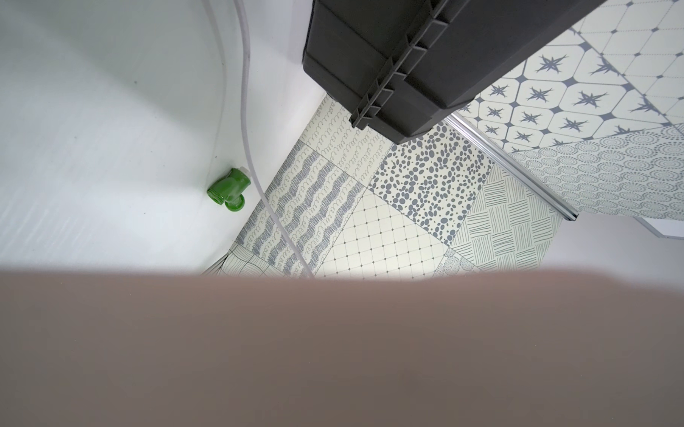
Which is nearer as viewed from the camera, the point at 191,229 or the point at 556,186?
the point at 191,229

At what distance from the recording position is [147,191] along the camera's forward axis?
160 mm

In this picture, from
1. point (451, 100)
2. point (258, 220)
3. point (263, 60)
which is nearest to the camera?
point (263, 60)

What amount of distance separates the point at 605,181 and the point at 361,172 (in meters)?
0.660

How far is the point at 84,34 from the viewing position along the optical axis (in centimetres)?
7.8

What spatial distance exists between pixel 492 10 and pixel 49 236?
0.913 ft

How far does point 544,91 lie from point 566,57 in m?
0.098

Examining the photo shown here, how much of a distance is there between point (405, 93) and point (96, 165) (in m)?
0.253

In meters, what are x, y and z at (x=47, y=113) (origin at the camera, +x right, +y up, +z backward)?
(-0.099, 0.031, -0.081)

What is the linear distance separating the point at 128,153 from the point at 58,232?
4.5 centimetres

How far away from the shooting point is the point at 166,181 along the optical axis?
6.92 inches

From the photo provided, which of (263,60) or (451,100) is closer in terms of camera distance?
(263,60)

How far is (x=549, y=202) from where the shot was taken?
907mm

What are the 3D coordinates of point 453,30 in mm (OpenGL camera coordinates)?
(85, 131, -194)

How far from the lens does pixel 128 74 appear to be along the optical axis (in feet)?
0.328

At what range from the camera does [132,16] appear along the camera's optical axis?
8.9 cm

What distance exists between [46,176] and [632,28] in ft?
2.220

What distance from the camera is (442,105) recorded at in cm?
26.1

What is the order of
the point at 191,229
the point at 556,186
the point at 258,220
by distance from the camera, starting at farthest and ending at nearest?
the point at 556,186 → the point at 258,220 → the point at 191,229

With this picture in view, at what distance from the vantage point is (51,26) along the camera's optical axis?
0.069 m

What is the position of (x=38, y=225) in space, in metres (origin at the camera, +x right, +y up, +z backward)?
(-0.127, -0.004, -0.101)

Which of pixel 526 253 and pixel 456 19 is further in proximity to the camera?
pixel 526 253

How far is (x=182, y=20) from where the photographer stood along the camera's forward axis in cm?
11.0
